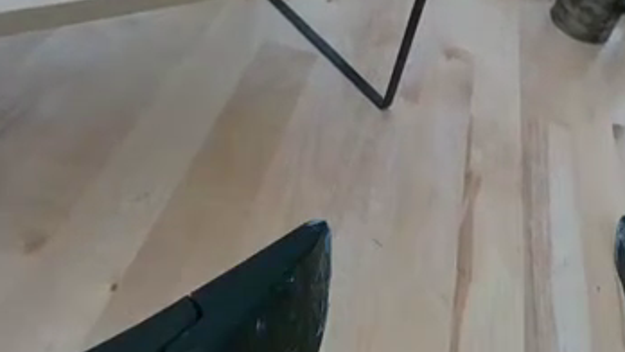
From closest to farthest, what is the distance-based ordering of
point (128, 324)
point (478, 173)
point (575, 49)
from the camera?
point (128, 324), point (478, 173), point (575, 49)

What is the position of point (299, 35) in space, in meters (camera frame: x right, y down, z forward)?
(-0.011, -0.126, 0.522)

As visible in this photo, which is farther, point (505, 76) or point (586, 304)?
point (505, 76)

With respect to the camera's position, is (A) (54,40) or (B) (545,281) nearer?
(B) (545,281)

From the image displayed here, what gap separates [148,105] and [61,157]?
6.9 centimetres

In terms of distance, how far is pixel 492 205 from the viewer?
1.370 ft

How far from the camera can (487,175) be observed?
0.438 metres

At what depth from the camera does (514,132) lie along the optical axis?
1.573 ft

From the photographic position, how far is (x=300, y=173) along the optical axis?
412 millimetres

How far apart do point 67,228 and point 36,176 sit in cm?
4.4

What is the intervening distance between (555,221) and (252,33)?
0.297 meters

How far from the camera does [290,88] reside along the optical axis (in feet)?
1.540

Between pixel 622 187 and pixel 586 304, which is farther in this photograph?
pixel 622 187

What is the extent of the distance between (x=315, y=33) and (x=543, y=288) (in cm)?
29.5

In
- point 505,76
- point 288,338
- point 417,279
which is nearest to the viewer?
point 288,338

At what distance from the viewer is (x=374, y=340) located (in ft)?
1.096

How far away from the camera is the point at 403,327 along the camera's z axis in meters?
0.341

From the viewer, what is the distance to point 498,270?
1.238ft

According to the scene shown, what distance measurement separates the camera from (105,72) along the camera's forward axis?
0.448 metres

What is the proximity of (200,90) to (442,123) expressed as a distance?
192mm

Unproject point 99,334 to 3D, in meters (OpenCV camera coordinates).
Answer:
(-0.104, 0.079, 0.319)

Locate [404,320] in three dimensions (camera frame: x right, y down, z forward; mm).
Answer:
(55, 85, 344)

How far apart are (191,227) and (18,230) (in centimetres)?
8.9
